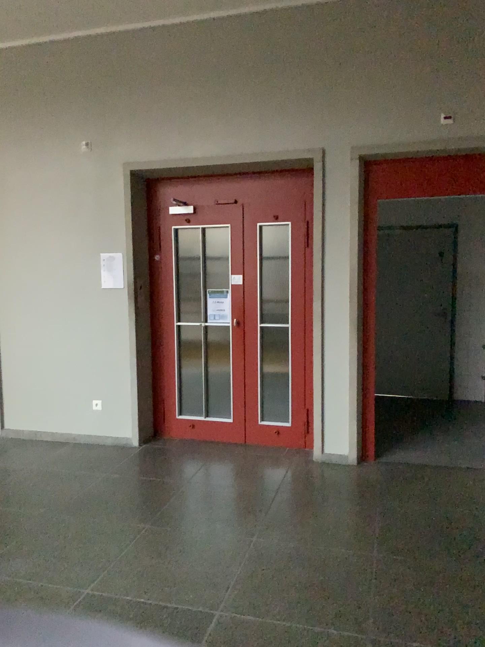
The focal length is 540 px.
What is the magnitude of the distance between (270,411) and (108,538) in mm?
2023

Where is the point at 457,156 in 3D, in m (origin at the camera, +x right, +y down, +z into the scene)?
(1.59, -1.18, 3.95)

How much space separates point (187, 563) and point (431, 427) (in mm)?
3014

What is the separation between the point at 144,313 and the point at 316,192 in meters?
1.82

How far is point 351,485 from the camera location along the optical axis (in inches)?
150

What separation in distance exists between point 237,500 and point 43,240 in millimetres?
2911

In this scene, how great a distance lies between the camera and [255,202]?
15.0 ft

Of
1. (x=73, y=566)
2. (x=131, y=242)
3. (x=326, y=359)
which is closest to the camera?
(x=73, y=566)

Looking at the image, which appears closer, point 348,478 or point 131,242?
point 348,478

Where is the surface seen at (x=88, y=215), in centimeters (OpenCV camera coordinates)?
(-135, -90, 473)

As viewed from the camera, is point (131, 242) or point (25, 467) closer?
point (25, 467)

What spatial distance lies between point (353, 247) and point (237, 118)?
1.39 m

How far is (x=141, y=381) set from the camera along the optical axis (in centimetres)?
475

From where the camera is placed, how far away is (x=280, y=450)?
4.58 meters

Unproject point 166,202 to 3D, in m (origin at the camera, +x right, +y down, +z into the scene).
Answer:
(-0.66, -1.01, 4.74)

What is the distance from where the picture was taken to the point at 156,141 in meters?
4.50

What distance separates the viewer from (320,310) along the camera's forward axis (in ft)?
13.9

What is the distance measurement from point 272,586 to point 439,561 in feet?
2.99

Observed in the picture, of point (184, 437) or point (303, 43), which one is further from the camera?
point (184, 437)

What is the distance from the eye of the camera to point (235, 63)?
14.0 feet

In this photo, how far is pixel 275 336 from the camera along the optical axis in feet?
15.4

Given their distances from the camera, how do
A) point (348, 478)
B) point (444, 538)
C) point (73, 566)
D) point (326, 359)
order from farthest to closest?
point (326, 359), point (348, 478), point (444, 538), point (73, 566)

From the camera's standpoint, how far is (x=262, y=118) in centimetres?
424
